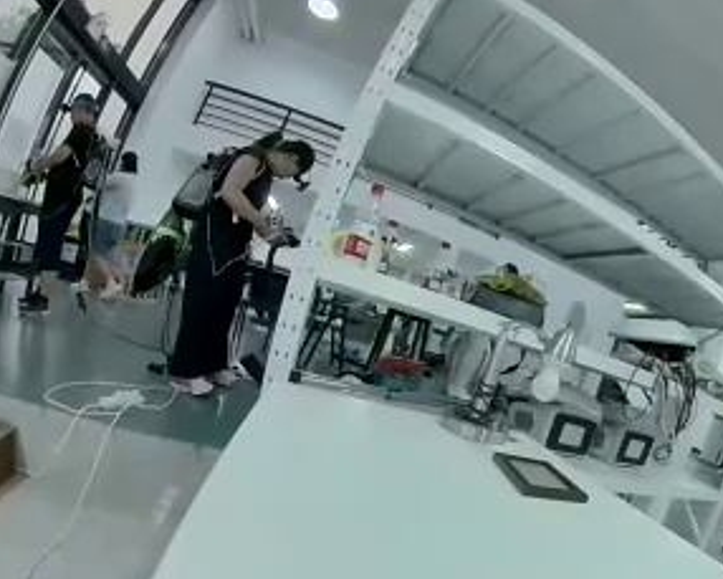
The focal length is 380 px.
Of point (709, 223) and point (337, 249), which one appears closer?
point (337, 249)

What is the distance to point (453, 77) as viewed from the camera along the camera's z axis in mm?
1382

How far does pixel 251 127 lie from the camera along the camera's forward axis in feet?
21.62

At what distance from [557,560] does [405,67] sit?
5.220 ft

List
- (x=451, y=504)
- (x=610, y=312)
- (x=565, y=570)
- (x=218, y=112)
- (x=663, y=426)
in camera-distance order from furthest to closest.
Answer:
(x=218, y=112) > (x=610, y=312) > (x=663, y=426) > (x=451, y=504) > (x=565, y=570)

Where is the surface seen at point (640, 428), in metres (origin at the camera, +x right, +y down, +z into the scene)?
(1.035, 0.501, 1.111)

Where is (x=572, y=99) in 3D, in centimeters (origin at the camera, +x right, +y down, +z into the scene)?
(63.7, -68.6, 115.8)

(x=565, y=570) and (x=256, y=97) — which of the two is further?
(x=256, y=97)

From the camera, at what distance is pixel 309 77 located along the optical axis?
652.4 cm

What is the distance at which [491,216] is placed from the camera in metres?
1.45

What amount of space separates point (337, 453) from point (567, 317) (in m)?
4.59

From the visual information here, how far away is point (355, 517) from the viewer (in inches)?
13.00

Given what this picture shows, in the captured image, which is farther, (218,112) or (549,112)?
(218,112)

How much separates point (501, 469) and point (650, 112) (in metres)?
1.15

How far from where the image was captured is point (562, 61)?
1.02 m

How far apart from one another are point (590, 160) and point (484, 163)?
0.75 m

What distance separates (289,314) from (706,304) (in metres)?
1.56

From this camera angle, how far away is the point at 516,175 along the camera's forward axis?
3.349 feet

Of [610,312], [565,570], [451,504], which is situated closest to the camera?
[565,570]

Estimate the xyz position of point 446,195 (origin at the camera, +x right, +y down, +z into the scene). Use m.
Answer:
(0.292, -0.351, 1.437)

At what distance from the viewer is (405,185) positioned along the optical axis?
4.795ft

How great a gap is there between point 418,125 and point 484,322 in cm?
51.4

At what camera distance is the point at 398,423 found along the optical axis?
70.2 cm
